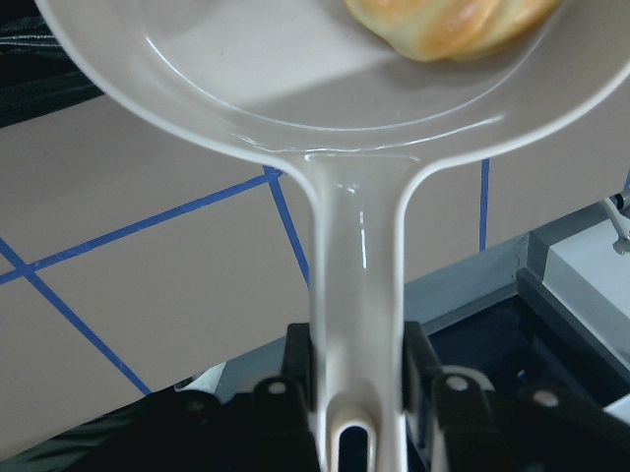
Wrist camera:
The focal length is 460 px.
> How far back from the lens is the surface at (x=156, y=122)?
A: 0.096 m
B: 0.139 m
C: 0.203 m
B
> How far back from the lens is the surface at (x=351, y=68)?
A: 0.121 m
B: 0.199 m
B
> How far back from the lens is the surface at (x=298, y=172)?
A: 0.091 m
B: 0.057 m
C: 0.145 m
C
> How far back from the lens is the surface at (x=342, y=251)?
A: 0.146 m
B: 0.319 m
A
> How far back from the lens is the surface at (x=123, y=248)?
A: 0.432 m
B: 0.222 m
C: 0.839 m
D: 1.630 m
A
